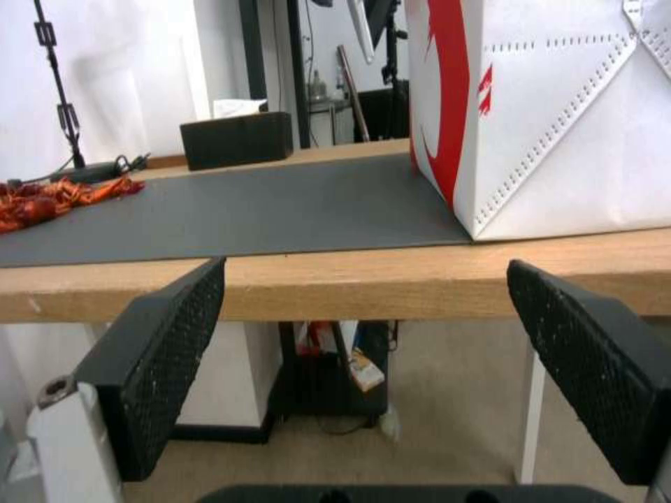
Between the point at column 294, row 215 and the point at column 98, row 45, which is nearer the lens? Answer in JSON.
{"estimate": "point at column 294, row 215"}
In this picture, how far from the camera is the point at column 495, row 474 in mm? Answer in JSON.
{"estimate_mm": 1008}
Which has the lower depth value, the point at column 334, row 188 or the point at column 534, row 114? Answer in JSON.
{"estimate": "point at column 534, row 114"}
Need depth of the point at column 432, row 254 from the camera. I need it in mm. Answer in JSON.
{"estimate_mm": 236}
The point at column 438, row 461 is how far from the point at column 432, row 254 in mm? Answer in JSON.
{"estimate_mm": 984}
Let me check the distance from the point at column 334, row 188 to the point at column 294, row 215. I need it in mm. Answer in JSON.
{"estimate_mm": 103}
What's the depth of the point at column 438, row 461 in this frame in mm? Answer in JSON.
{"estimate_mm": 1057}
